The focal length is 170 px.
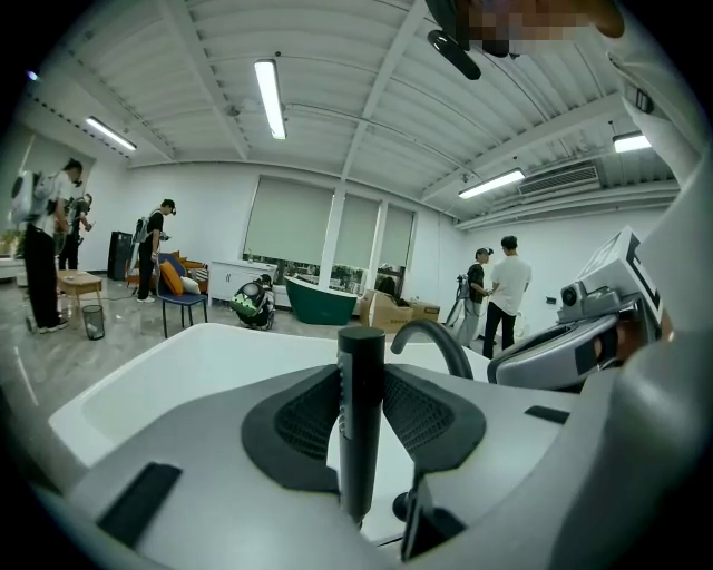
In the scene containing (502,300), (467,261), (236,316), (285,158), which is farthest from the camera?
(467,261)

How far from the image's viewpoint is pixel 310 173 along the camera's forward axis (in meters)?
2.785

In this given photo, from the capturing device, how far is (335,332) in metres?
2.295

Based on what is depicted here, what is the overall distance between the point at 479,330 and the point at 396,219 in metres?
2.862

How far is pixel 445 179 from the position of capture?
241.2cm

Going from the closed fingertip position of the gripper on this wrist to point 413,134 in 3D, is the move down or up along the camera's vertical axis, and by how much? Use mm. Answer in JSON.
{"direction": "up", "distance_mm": 2002}

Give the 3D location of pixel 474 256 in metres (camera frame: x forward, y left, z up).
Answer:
(3.476, -2.732, 0.655)

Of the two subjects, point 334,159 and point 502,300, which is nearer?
point 502,300

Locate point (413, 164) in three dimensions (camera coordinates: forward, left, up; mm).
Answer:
(2303, -904, 1946)

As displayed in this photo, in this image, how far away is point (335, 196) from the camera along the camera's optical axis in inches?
116.97

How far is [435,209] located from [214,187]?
181.86 inches

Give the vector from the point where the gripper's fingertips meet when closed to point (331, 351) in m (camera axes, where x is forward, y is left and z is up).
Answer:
(0.640, 0.131, -0.260)

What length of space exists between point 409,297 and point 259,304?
288.0 centimetres

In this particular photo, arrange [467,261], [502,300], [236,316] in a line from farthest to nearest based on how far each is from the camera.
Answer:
[467,261] → [236,316] → [502,300]

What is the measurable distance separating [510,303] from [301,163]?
380.5 centimetres

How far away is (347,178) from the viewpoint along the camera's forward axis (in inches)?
109.31

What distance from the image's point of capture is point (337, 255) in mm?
3178

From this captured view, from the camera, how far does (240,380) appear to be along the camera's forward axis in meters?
0.567

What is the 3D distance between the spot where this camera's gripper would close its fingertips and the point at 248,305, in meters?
1.884

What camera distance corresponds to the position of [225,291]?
218.1cm

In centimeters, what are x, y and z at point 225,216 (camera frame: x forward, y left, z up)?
(248.5, 241.5, 124.3)

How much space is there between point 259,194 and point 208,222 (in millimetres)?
1079

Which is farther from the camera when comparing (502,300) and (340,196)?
(340,196)

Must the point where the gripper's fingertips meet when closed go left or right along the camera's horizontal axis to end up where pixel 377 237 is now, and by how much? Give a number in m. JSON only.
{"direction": "right", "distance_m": 0.376}

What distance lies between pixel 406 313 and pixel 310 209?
8.411 feet

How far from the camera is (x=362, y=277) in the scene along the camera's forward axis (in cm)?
335.7

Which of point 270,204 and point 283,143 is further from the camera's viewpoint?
point 270,204
